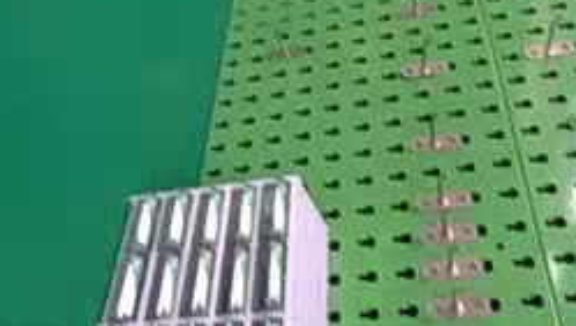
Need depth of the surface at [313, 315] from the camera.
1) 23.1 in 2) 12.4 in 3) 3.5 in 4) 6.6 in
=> 1
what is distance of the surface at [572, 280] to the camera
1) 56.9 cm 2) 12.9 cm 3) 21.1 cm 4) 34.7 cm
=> 1
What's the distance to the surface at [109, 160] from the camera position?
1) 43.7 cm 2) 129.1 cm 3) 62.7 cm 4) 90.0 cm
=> 3
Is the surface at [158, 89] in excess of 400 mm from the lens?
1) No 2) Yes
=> 2
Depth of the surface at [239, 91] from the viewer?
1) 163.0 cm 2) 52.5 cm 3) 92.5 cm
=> 3
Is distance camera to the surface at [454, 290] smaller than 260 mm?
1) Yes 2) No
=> 2
